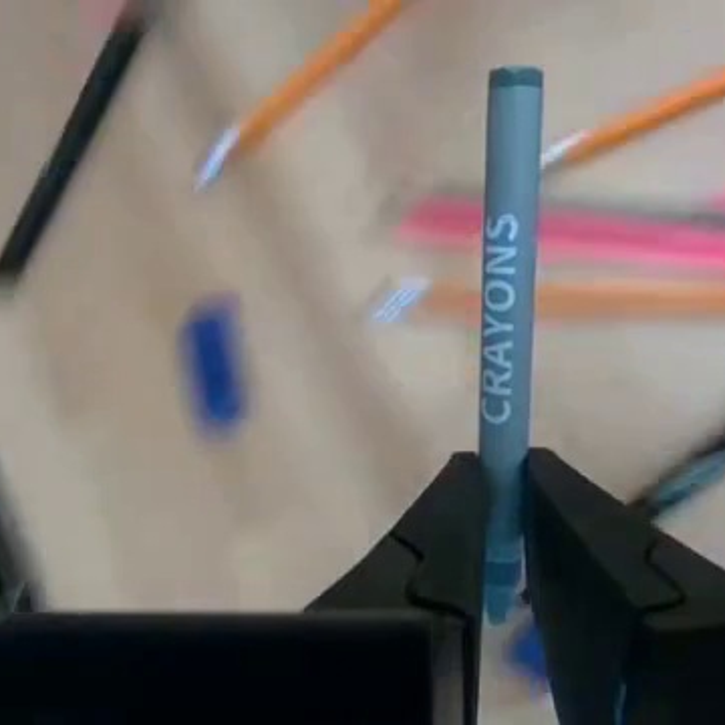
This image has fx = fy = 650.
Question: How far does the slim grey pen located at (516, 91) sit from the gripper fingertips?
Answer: 60 mm

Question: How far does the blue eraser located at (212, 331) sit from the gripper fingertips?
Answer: 193 mm

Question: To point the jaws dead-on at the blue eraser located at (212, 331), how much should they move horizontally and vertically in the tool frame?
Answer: 103 mm left, 25 mm down

